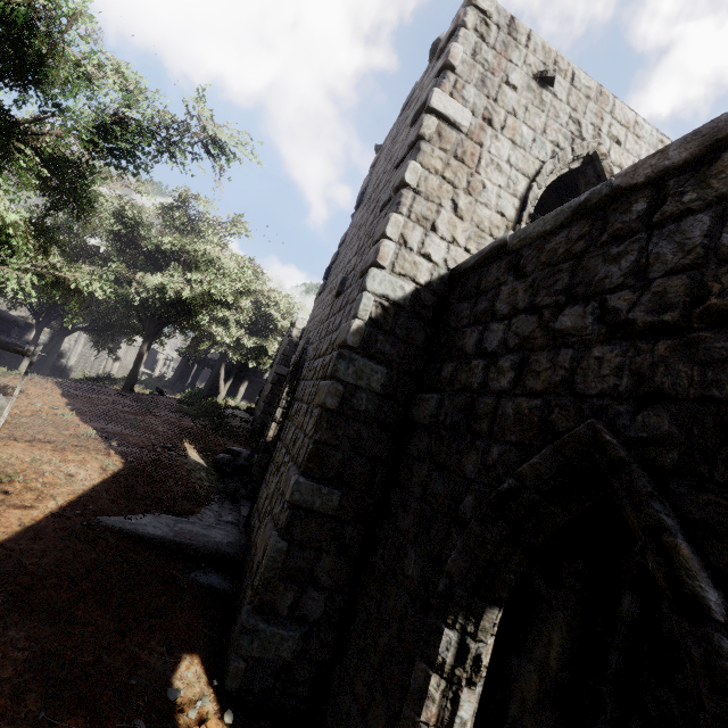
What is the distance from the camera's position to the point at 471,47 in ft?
18.6

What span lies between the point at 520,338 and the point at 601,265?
34.0 inches

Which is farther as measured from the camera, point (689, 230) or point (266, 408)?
point (266, 408)

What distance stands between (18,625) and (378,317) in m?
5.09

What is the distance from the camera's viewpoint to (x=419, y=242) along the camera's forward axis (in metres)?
5.18

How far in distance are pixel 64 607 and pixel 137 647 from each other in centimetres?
94

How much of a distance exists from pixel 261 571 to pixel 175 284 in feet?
34.7

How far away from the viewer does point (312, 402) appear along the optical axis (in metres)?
5.54

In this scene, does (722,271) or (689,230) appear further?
(689,230)

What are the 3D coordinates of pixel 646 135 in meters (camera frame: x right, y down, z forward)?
(5.31, -4.28, 6.84)

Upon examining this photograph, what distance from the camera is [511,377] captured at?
331cm

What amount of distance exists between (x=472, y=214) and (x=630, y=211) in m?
2.98

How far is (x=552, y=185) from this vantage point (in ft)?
26.3

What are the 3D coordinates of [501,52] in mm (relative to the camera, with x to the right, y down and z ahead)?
(2201, -4995, 5844)

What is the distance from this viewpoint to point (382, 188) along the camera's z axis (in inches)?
267

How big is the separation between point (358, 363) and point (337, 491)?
1.64 m

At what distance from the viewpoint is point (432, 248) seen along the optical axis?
17.2ft

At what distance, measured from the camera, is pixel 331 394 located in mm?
4598

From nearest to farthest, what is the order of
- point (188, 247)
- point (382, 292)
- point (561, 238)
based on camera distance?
point (561, 238) < point (382, 292) < point (188, 247)

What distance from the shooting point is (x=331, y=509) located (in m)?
4.51

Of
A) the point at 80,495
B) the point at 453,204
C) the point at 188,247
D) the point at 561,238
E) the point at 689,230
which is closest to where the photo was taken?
the point at 689,230

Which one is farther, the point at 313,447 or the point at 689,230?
the point at 313,447

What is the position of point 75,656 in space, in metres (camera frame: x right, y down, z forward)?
(-2.85, 2.90, 3.60)
